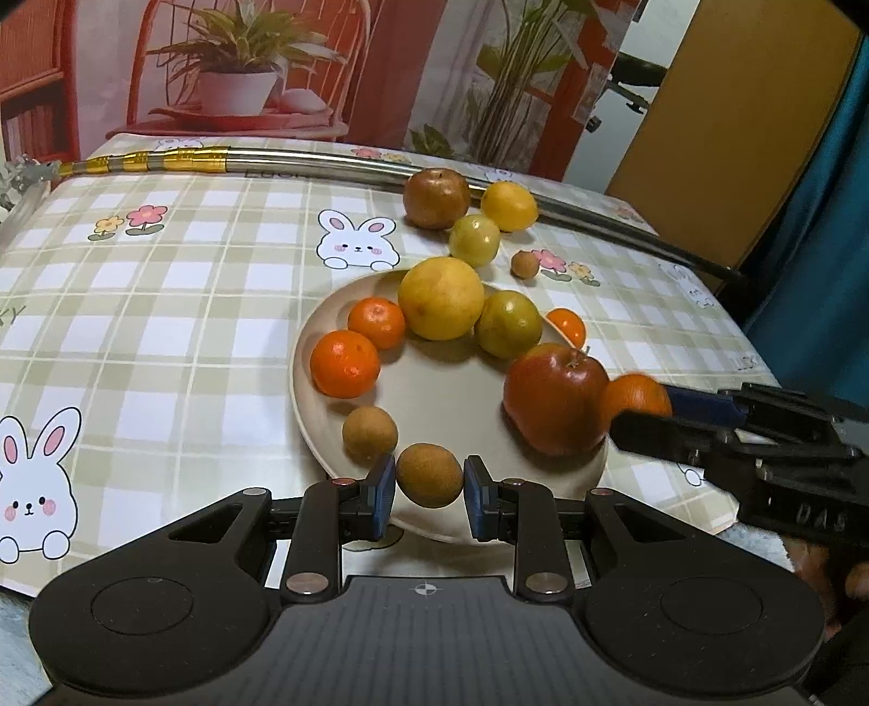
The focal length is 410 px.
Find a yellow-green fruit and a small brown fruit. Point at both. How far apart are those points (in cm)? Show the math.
Yellow-green fruit: pixel (508, 329), depth ≈ 25.7 cm
Small brown fruit: pixel (429, 476), depth ≈ 14.2 cm
Difference across the image ≈ 8.1 cm
Depth difference = 25.7 - 14.2 = 11.5 cm
Total distance = sqrt(difference across the image^2 + depth difference^2) = sqrt(8.1^2 + 11.5^2) = 14.1 cm
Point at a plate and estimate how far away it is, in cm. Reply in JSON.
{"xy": [441, 390], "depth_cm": 25.4}
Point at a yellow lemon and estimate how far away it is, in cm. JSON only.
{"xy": [505, 202], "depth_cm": 39.1}
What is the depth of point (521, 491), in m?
0.105
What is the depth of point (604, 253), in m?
0.474
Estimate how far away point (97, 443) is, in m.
0.165
